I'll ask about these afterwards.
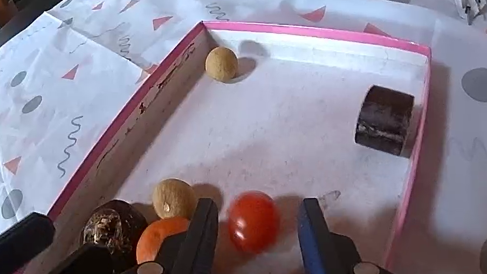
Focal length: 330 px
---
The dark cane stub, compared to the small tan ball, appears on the right side in the image.
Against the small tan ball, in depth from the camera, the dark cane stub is closer.
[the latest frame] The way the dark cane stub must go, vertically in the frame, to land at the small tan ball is up.
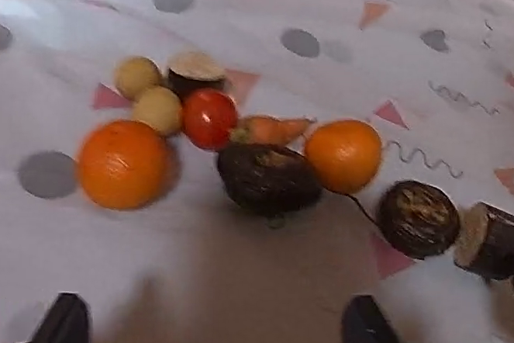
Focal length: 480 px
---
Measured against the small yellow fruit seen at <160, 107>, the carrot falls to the right in the image.
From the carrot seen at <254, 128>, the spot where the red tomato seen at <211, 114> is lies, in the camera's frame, 21 mm left, 7 mm up and 1 mm back.
